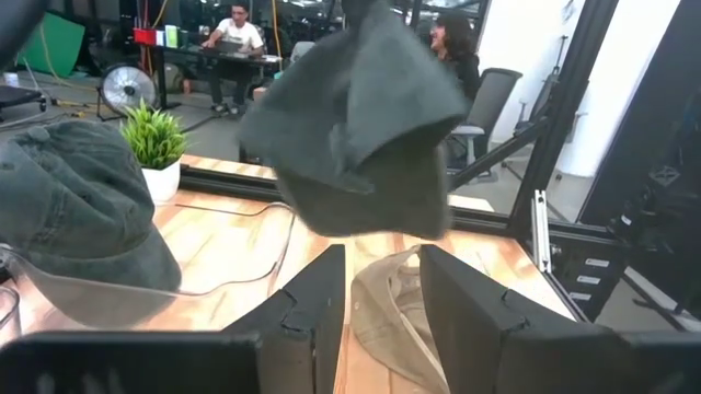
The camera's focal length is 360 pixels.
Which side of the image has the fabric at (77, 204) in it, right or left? left
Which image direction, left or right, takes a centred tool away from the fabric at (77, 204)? right
